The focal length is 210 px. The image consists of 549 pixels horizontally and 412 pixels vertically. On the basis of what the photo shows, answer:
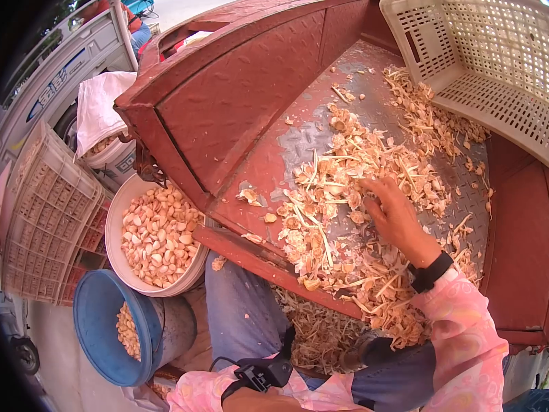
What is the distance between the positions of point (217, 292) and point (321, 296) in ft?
0.63

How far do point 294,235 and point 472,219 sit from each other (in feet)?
1.49

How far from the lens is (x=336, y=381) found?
28.0 cm

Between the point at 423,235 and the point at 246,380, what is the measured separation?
0.988 ft

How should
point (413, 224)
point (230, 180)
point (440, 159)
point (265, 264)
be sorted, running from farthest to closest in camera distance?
point (440, 159)
point (230, 180)
point (265, 264)
point (413, 224)

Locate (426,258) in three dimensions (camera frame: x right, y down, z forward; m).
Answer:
(0.202, 0.071, 0.223)

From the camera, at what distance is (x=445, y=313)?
0.18 meters

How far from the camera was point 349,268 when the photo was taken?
1.018 ft

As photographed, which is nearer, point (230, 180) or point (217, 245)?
point (217, 245)

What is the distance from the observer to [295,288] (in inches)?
12.18

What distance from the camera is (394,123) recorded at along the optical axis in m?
0.44

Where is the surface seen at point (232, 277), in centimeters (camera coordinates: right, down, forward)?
(-8.2, 13.2, 37.7)

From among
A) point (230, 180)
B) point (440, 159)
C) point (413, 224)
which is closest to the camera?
point (413, 224)

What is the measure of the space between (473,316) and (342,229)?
0.26m

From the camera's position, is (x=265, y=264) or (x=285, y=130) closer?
(x=265, y=264)

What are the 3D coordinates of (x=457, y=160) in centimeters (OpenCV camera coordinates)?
(49.4, -13.3, 40.5)

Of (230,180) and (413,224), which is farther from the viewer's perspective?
(230,180)

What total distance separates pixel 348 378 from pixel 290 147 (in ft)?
1.61

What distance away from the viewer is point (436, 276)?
209mm

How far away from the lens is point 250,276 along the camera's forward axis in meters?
0.40

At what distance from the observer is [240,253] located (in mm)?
320

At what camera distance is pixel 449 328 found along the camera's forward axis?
0.17m

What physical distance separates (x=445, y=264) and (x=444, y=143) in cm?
39.7
